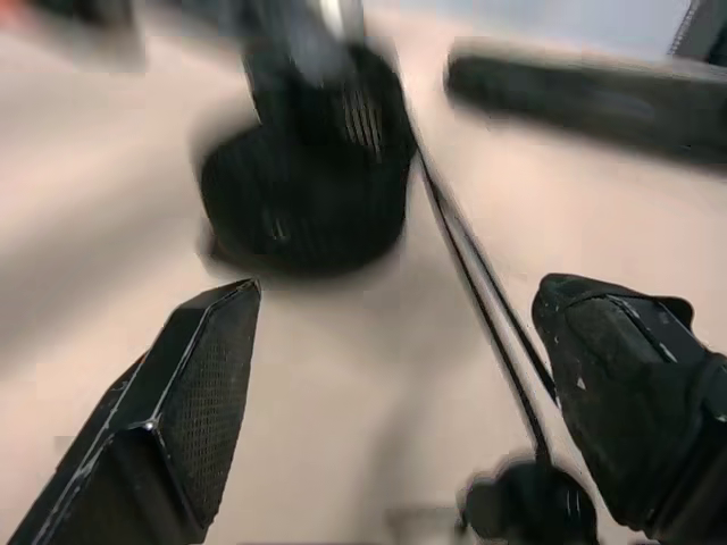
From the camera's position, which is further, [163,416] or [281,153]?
[281,153]

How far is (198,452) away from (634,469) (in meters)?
0.065

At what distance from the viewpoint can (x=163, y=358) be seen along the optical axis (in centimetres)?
6.5

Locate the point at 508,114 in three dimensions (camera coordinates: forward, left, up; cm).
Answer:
(35.1, -11.7, 12.3)

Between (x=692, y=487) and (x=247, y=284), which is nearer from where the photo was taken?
(x=692, y=487)

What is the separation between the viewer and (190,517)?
63 mm

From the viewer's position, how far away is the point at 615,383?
6.9cm

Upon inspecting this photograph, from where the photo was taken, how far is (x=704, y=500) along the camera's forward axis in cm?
5.8

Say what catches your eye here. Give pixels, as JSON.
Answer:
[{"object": "toggle", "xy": [529, 512]}]

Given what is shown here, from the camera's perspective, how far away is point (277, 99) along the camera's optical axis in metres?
0.151

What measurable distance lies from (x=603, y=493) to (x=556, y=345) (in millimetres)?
27

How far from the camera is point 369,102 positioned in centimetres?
15.1

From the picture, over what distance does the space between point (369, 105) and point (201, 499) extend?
12.7cm

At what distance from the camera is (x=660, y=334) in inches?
2.61

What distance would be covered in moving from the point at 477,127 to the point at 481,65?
5.3 centimetres

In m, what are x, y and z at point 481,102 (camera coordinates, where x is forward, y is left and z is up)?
(0.360, -0.098, 0.135)

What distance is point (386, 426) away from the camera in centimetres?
14.9
